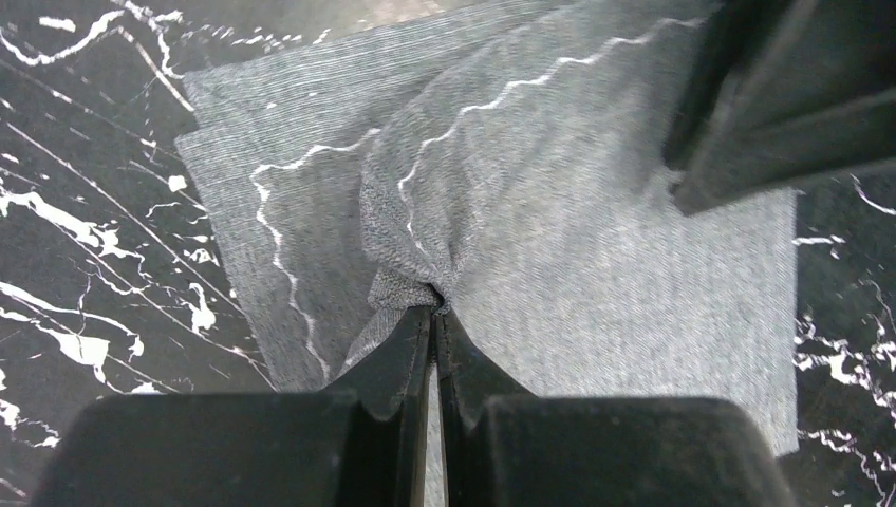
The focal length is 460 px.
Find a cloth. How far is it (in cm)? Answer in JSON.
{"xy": [421, 155], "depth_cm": 18.5}
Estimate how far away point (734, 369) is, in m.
0.225
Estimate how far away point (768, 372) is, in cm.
22.6
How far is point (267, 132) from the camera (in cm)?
17.5
